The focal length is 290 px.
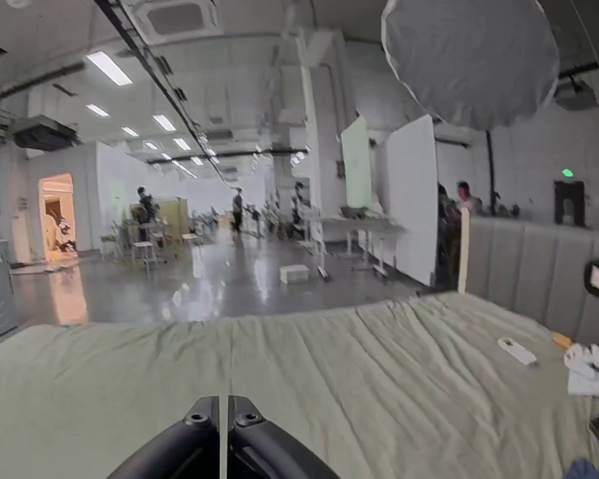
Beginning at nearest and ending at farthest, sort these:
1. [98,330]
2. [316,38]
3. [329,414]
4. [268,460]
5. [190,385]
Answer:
[268,460], [329,414], [190,385], [98,330], [316,38]

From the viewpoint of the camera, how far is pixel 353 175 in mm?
4648

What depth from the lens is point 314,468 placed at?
0.059 metres

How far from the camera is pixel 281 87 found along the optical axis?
688.4 cm

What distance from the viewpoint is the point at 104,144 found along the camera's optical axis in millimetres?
6069

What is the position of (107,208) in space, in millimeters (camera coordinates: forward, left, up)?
(6085, 4607, 888)

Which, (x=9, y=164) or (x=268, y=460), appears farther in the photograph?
(x=9, y=164)

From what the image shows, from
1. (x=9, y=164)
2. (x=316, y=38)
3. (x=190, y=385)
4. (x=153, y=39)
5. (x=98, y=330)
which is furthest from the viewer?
(x=9, y=164)

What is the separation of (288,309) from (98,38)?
519.8 centimetres

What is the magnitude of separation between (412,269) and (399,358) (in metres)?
2.815

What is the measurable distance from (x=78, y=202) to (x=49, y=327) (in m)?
6.611

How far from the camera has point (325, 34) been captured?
3700 millimetres

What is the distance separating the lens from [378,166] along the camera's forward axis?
4249 mm

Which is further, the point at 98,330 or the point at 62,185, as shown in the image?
the point at 62,185

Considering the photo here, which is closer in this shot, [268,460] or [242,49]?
[268,460]

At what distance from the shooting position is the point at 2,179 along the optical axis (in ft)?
14.553

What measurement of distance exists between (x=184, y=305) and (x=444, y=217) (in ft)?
12.017

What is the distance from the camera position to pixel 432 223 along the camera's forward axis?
113.30 inches

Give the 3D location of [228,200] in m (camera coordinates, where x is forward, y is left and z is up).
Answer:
(7.423, 1.814, 1.022)

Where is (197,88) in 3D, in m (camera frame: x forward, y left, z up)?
(6.951, 2.494, 4.146)

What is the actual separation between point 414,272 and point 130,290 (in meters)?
3.494

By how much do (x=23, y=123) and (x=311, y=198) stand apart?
6.857 metres

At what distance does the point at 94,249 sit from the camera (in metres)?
5.838
